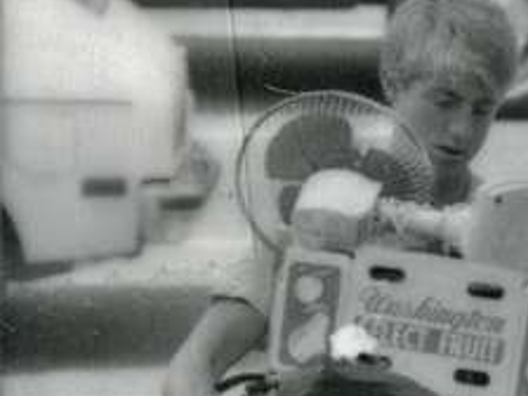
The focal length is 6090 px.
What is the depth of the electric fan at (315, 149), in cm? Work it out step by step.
Edge pixels: (238, 202), (422, 148)
Actual size ≈ 23.8 cm
Size in pixels = √((422 − 238)² + (202 − 148)²) = 192 px
Depth = focal length × actual size ÷ size in pixels = 6090 × 23.8 ÷ 192 = 754.9 cm
